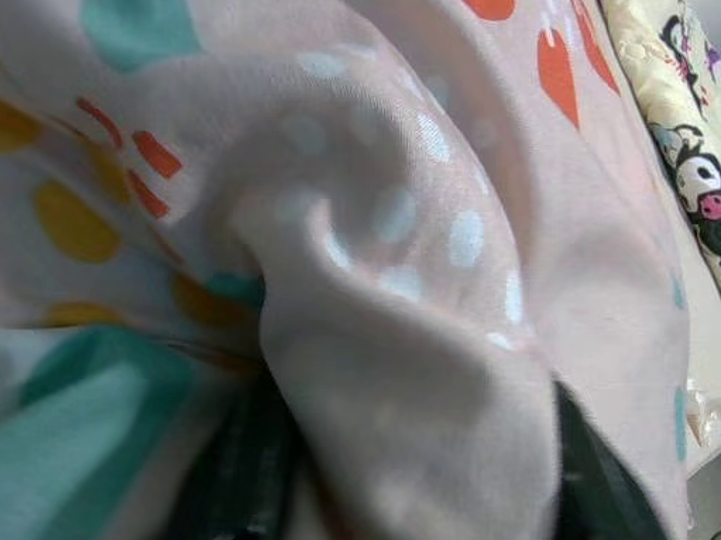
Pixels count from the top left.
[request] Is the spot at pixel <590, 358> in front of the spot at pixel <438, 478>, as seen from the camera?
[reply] no
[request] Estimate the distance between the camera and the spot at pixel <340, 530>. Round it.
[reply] Estimated at 7cm.
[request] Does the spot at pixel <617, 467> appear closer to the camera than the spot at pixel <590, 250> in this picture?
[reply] yes
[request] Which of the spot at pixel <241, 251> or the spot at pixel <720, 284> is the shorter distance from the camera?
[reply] The spot at pixel <241, 251> is the nearer one.
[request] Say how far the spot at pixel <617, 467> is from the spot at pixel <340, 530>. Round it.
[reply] I'd say 4cm.
